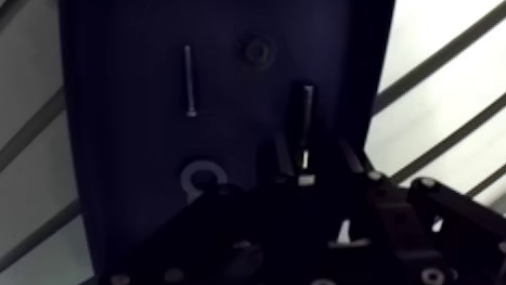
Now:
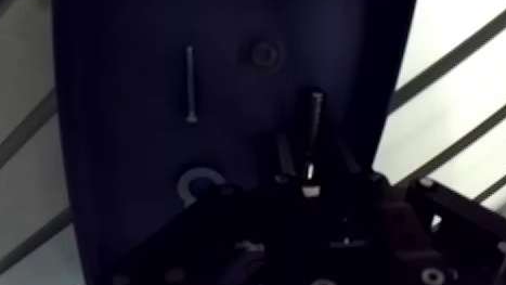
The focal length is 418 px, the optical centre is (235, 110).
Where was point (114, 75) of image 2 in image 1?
[122, 71]
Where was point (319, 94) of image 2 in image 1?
[310, 87]
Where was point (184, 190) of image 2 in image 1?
[187, 182]
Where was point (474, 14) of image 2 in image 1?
[463, 13]
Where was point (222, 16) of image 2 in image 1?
[224, 16]
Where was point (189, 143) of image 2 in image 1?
[192, 136]
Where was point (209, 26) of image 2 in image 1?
[212, 25]
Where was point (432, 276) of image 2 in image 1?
on the gripper
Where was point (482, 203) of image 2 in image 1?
[475, 198]
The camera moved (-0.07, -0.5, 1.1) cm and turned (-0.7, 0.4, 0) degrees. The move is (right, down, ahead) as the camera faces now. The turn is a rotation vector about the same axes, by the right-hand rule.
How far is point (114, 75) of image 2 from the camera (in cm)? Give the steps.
In image 1: (122, 71)
Lens distortion: small
Corrected for the turn = (122, 71) rotated by (0.7, -0.4, 0) degrees = (119, 66)
Disparity in y = 66 - 75 = -9 px, too small to triangulate
Depth by eye ≈ 16.7 cm
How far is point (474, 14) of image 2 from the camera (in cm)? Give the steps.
In image 1: (463, 13)
Lens distortion: too large to triangulate
Depth by eye ≈ 16.6 cm
